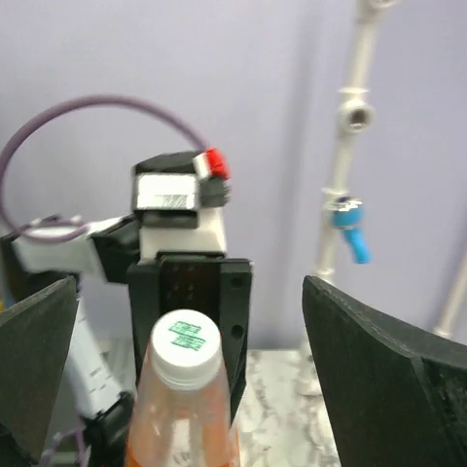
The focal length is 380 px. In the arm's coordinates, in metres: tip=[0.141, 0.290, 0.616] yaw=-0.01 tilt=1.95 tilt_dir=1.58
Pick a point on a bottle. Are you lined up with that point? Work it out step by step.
Bottle: at (182, 411)
Going straight down, the gripper lands at: (187, 339)
Gap right in the picture ≈ -0.002 m
Gap up in the picture ≈ -0.008 m
Picture right, in the arm's axes = (cos(yaw), sin(yaw)) = (cos(-0.01), sin(-0.01)) = (1.000, -0.010)
Picture up, in the arm's axes = (-sin(yaw), cos(yaw)) = (0.010, 1.000)
Move = gap right × picture right + gap up × picture up = -0.002 × (1.000, -0.010) + (-0.008) × (0.010, 1.000) = (-0.002, -0.008) m
New position = tip + move = (0.141, 0.290) + (-0.002, -0.008) = (0.139, 0.282) m
Distance to move = √((-0.002)² + (-0.008)²) = 0.008 m
Lined up (within 0.02 m)? 0.008 < 0.02, so yes
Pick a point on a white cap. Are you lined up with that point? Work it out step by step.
White cap: at (186, 342)
Going straight down, the gripper lands at: (187, 339)
Gap right in the picture ≈ -0.001 m
Gap up in the picture ≈ -0.001 m
Picture right, in the arm's axes = (cos(yaw), sin(yaw)) = (cos(-0.01), sin(-0.01)) = (1.000, -0.010)
Picture up, in the arm's axes = (-sin(yaw), cos(yaw)) = (0.010, 1.000)
Move = gap right × picture right + gap up × picture up = -0.001 × (1.000, -0.010) + (-0.001) × (0.010, 1.000) = (-0.001, -0.001) m
New position = tip + move = (0.141, 0.290) + (-0.001, -0.001) = (0.140, 0.289) m
Distance to move = √((-0.001)² + (-0.001)²) = 0.001 m
Lined up (within 0.02 m)? 0.001 < 0.02, so yes
